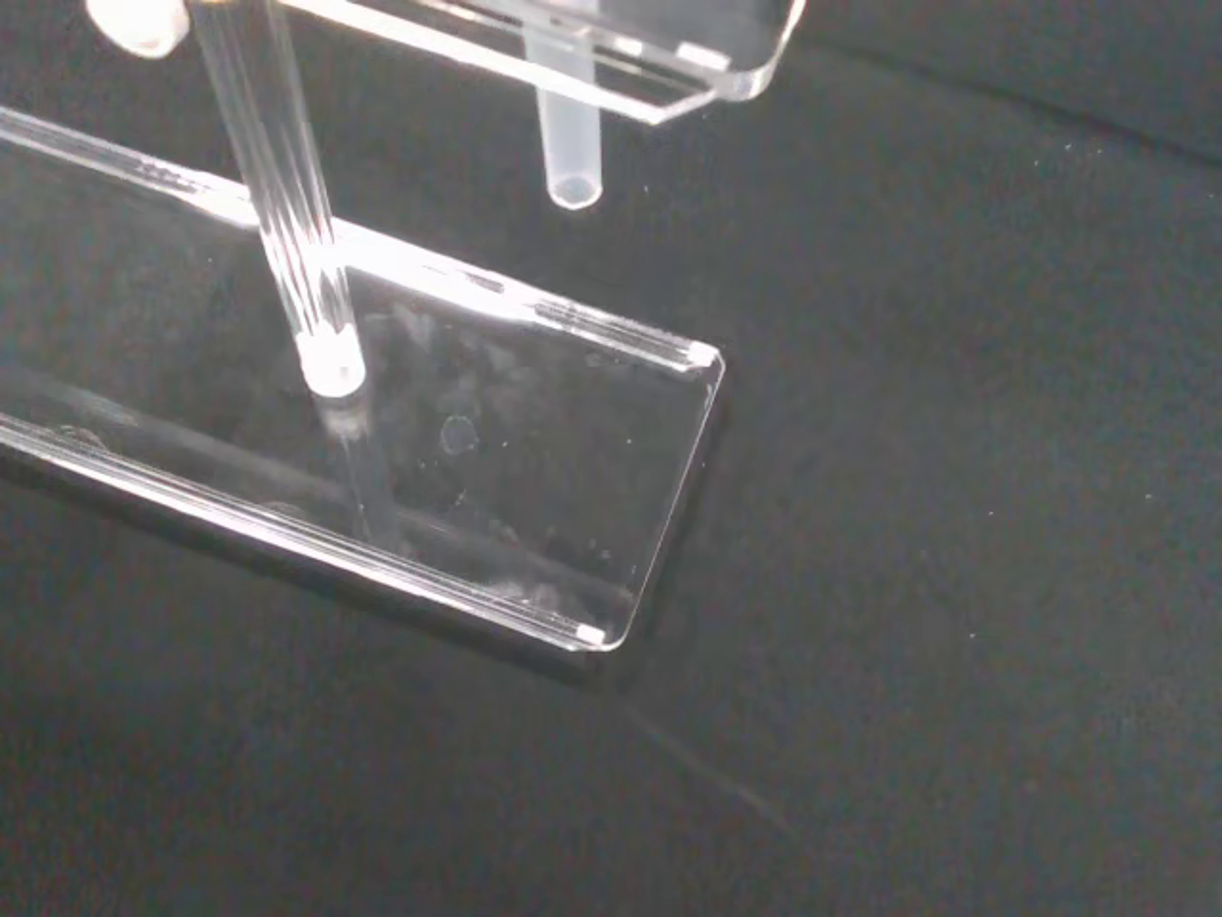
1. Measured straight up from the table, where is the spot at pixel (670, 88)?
18.2 centimeters
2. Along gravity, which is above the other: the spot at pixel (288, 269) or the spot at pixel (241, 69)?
the spot at pixel (241, 69)
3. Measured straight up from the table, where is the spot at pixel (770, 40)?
18.6 centimeters
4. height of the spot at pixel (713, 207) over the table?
0.0 centimeters
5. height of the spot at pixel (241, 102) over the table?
11.2 centimeters
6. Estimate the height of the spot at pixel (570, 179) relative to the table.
12.0 centimeters
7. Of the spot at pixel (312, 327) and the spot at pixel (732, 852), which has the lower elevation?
the spot at pixel (732, 852)
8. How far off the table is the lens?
28.5 centimeters
